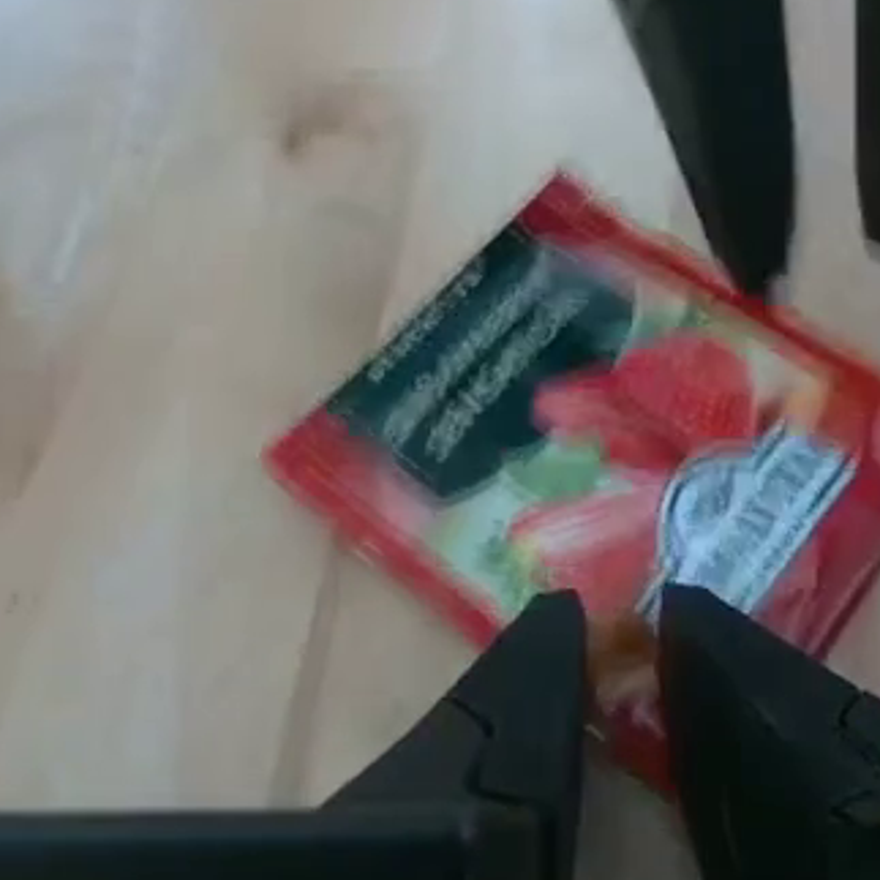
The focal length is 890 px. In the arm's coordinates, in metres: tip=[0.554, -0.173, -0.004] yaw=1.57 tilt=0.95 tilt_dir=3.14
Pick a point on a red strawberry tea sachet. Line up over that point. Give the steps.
Red strawberry tea sachet: pixel (578, 423)
Spot straight below the gripper: (612, 609)
Error right in the picture ~ -0.004 m
Error up in the picture ~ 0.022 m
Picture right, in the arm's axes = (cos(yaw), sin(yaw)) = (cos(1.57), sin(1.57)) = (0.001, 1.000)
Picture up, in the arm's axes = (-sin(yaw), cos(yaw)) = (-1.000, 0.001)
Move = error right * picture right + error up * picture up = -0.004 * (0.001, 1.000) + 0.022 * (-1.000, 0.001) = (-0.022, -0.004) m
Goal = tip + move = (0.554, -0.173) + (-0.022, -0.004) = (0.532, -0.177) m
Length of the move = sqrt((-0.022)**2 + (-0.004)**2) = 0.022 m
Lined up to begin with (within 0.02 m)? 0.022 >= 0.02, so no
